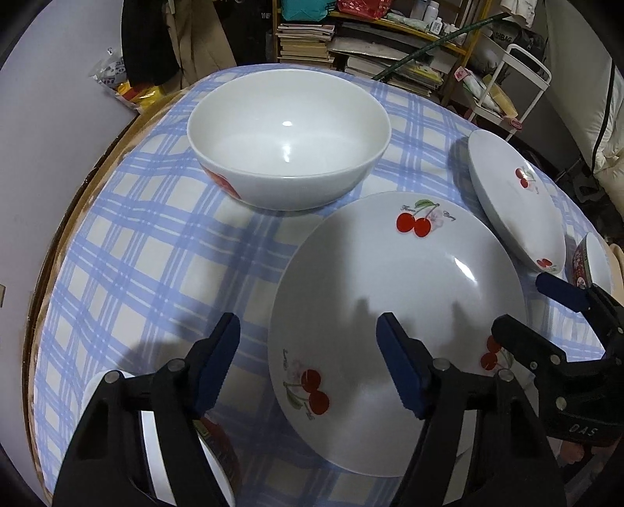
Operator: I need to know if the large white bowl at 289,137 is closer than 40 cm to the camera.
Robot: Yes
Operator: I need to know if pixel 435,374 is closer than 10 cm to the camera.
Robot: Yes
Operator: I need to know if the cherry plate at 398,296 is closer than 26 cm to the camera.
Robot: Yes
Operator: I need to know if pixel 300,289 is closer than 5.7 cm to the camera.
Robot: No
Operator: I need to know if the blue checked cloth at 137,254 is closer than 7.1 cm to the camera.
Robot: No
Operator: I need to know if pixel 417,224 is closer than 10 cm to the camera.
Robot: No
